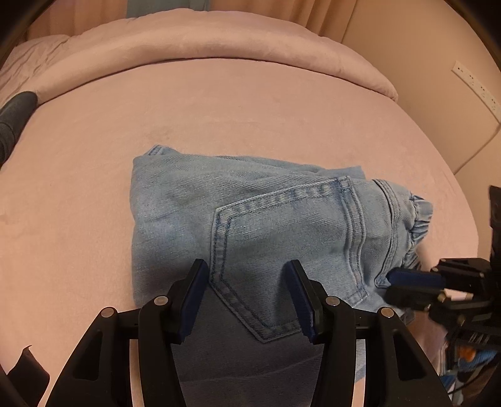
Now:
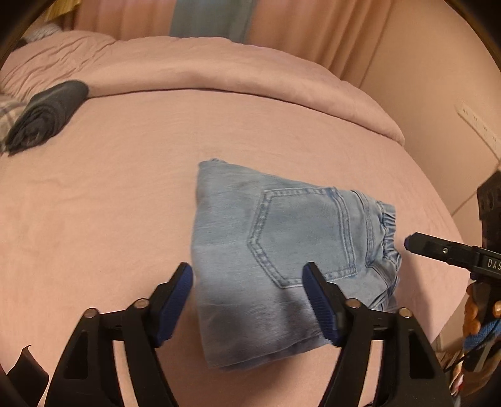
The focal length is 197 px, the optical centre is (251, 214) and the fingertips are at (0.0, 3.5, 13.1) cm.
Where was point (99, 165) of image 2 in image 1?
[39, 180]
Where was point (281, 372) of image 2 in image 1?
out of view
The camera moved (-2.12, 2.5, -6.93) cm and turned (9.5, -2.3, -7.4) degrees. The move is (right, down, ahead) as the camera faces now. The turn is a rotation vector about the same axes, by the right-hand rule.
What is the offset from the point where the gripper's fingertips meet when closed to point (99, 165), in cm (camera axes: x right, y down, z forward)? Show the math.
Match in image 1: (39, 180)
Lens distortion: too large to triangulate
Estimated depth ≈ 19.7 cm
Right of the camera ≈ -20.4 cm
Down from the camera ≈ -6.7 cm
From the fingertips = (right, down, depth) − fingertips = (-20.4, -6.7, 19.7) − (0.0, 3.5, 13.1) = (-20.4, -10.2, 6.6) cm
Between the fingers? no
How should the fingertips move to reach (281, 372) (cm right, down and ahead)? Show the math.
Match in image 1: out of view, so can't triangulate
Estimated depth ≈ 12.2 cm
Right of the camera ≈ 2.5 cm
Down from the camera ≈ 13.1 cm
From the fingertips = (right, down, depth) − fingertips = (2.5, 13.1, 12.2) − (0.0, 3.5, 13.1) = (2.5, 9.6, -0.9) cm
Between the fingers? no
